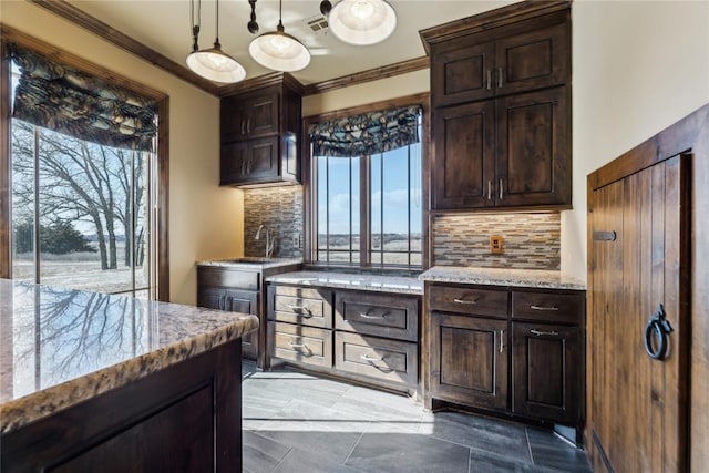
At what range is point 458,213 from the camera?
2.53m

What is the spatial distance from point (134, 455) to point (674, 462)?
1.44 metres

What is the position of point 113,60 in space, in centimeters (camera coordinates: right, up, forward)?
(-193, 141, 260)

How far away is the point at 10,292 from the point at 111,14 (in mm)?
2263

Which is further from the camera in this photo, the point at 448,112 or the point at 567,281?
the point at 448,112

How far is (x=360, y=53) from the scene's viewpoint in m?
2.86

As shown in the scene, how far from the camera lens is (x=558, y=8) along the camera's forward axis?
2.19 meters

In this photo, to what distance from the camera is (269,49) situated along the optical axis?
1.82 metres

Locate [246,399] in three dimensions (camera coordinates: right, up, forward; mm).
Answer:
(-820, -1236, 2457)

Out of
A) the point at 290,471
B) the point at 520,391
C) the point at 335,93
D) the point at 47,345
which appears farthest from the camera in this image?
the point at 335,93

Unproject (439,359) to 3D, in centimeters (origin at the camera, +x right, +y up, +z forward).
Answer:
(59, -86, 227)

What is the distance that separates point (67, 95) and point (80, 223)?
918 mm

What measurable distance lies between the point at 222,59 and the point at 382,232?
1.95 m

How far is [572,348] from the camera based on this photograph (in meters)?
1.94

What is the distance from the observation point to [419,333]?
93.8 inches

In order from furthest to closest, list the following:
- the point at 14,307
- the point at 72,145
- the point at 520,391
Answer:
the point at 72,145, the point at 520,391, the point at 14,307

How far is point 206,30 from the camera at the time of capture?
2543 mm

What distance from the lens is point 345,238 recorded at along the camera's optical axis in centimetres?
340

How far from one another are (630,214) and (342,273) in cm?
241

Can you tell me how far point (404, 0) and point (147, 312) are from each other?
96.9 inches

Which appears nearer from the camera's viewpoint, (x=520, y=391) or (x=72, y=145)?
(x=520, y=391)

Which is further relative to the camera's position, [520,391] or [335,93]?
[335,93]

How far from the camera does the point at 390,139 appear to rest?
3082 millimetres
